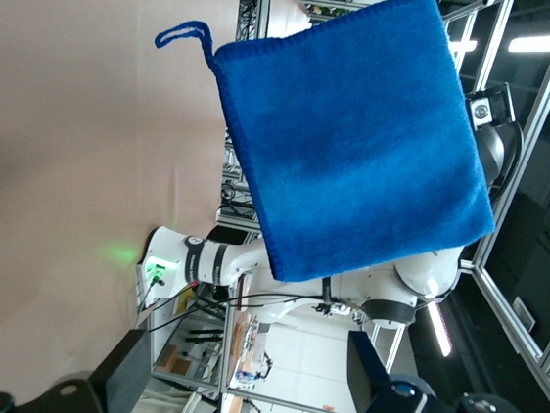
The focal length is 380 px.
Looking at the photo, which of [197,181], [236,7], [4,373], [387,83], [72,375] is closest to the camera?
[387,83]

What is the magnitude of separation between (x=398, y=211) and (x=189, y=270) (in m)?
0.852

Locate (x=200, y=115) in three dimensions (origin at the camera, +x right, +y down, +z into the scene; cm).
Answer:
(-24.5, -29.6, 124.6)

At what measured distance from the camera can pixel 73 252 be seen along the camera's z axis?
26.99 inches

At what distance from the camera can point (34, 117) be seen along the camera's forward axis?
1.779 feet

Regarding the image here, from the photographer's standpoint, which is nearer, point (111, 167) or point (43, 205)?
point (43, 205)

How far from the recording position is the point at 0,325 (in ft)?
1.768

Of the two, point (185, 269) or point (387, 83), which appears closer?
point (387, 83)

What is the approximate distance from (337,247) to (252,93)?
0.377 ft

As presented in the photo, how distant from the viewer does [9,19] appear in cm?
47.6

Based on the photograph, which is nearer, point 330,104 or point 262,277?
point 330,104

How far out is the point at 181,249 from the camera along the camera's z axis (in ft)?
3.417

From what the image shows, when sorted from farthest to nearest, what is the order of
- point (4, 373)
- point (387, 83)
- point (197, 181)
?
1. point (197, 181)
2. point (4, 373)
3. point (387, 83)

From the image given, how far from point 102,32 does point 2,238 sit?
385 millimetres

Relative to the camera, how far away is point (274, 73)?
0.791ft

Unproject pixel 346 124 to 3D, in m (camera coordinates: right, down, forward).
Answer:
(0.046, -0.052, 0.243)

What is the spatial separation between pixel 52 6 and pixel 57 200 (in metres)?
0.289

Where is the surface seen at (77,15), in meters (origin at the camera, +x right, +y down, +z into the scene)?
(-0.310, -0.301, 0.595)

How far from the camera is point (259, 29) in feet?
6.065

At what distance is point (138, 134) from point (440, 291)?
2.396 ft

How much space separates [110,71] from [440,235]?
673 millimetres

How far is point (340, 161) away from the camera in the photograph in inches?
9.61

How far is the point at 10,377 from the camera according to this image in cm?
57.5
